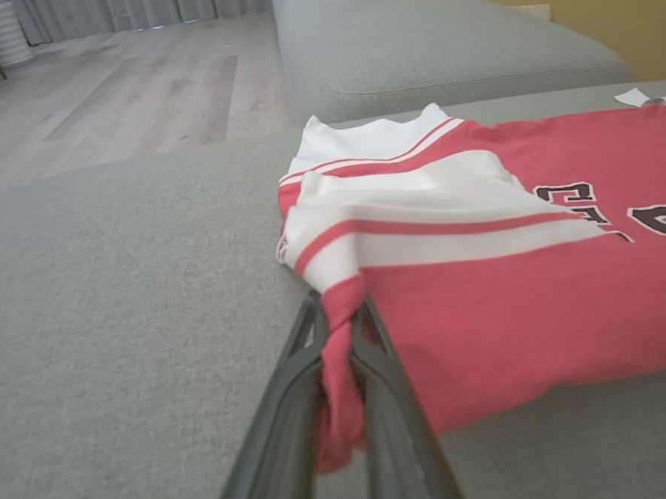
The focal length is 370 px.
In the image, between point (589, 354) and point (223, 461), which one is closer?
point (589, 354)

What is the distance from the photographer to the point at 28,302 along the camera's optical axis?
22.1 cm

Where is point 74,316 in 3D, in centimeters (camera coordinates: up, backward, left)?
(-3.8, -20.7, 14.8)

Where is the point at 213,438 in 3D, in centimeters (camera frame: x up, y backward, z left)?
(-7.9, -14.8, 5.0)

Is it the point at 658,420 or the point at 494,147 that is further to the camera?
the point at 494,147

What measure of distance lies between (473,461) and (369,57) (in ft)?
2.072

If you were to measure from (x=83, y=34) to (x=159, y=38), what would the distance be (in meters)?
0.955

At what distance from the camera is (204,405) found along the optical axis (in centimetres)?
15.9

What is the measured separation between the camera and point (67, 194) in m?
0.334

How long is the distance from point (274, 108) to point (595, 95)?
4.114 feet

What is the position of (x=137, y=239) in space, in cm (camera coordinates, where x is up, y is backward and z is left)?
(0.7, -25.6, 13.6)

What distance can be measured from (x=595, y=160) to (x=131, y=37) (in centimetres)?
355.3

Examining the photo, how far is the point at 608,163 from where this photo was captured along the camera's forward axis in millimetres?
259

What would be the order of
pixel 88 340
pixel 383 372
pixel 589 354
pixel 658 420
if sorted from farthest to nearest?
pixel 88 340 > pixel 658 420 > pixel 589 354 > pixel 383 372

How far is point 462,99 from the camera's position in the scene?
1.910ft

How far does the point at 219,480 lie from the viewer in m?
0.136

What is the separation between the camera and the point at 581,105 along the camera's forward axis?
362 millimetres

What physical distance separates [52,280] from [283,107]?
136.6cm

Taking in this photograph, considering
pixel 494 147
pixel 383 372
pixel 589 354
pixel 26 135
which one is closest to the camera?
pixel 383 372

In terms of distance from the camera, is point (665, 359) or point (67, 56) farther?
point (67, 56)

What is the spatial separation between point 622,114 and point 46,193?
52.5 cm

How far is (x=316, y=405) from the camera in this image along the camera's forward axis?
71 mm

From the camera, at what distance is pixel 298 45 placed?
873mm
